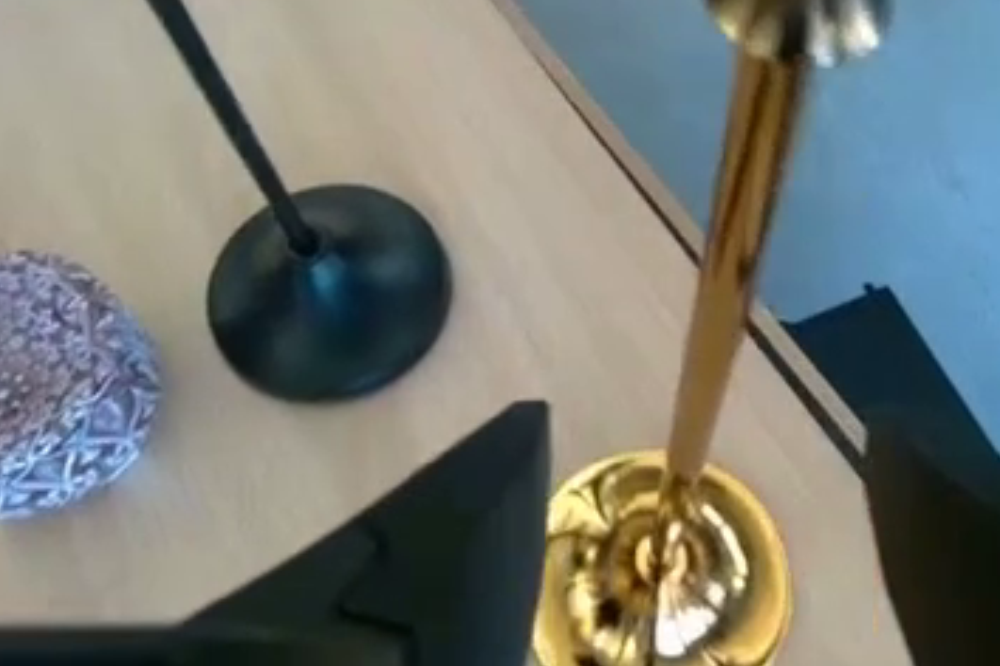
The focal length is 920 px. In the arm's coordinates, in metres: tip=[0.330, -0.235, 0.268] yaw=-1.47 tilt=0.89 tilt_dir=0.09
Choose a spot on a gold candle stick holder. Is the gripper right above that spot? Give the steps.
Gold candle stick holder: at (665, 608)
Going straight down, the gripper lands at: (667, 639)
Error right in the picture: about 0.000 m
Error up in the picture: about 0.007 m
Picture right, in the arm's axes = (cos(yaw), sin(yaw)) = (cos(-1.47), sin(-1.47)) = (0.101, -0.995)
Picture up, in the arm's axes = (-sin(yaw), cos(yaw)) = (0.995, 0.101)
Move = error right * picture right + error up * picture up = 0.000 * (0.101, -0.995) + 0.007 * (0.995, 0.101) = (0.007, 0.001) m
Goal = tip + move = (0.330, -0.235) + (0.007, 0.001) = (0.337, -0.234) m
Length of the move = sqrt(0.007^2 + 0.001^2) = 0.007 m
Lined up (within 0.02 m)? 0.007 < 0.02, so yes
